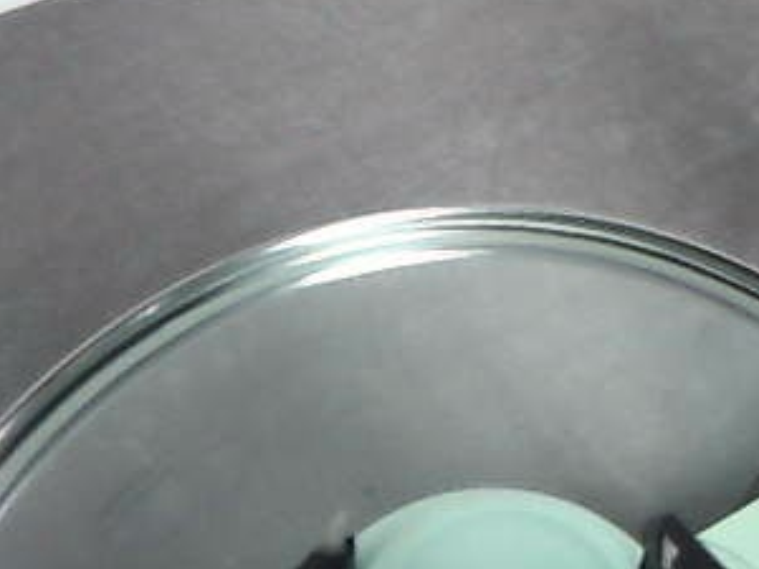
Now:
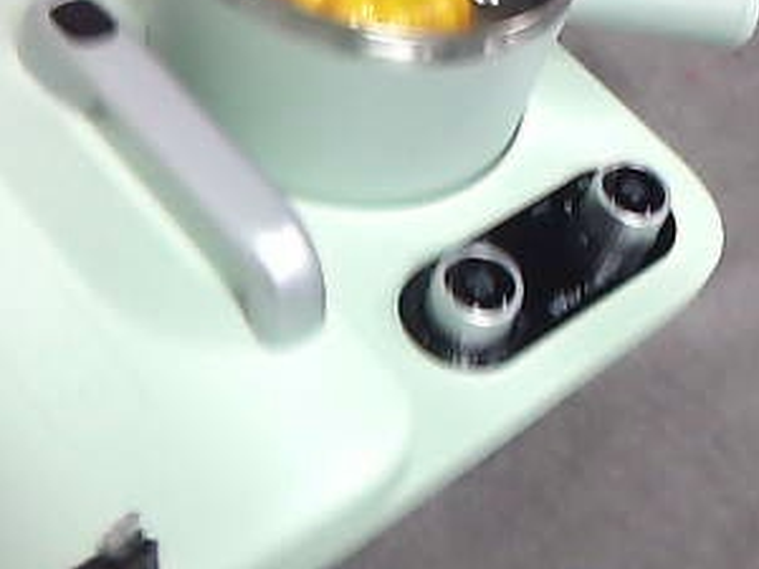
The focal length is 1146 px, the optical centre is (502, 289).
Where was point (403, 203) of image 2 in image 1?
out of view
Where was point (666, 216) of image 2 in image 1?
out of view
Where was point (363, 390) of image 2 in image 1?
out of view
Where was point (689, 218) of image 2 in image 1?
out of view
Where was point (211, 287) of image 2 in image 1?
out of view
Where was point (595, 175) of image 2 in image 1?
out of view
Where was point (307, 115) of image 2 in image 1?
out of view
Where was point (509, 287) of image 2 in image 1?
out of view
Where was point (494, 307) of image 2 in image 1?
out of view
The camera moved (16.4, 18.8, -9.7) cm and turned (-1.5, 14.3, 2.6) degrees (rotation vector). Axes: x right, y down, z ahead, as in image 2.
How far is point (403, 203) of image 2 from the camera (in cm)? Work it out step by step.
Match in image 1: out of view, so can't triangulate
Depth by eye ~ 43.6 cm
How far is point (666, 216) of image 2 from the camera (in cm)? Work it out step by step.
Match in image 1: out of view, so can't triangulate
Depth by eye ~ 45.1 cm
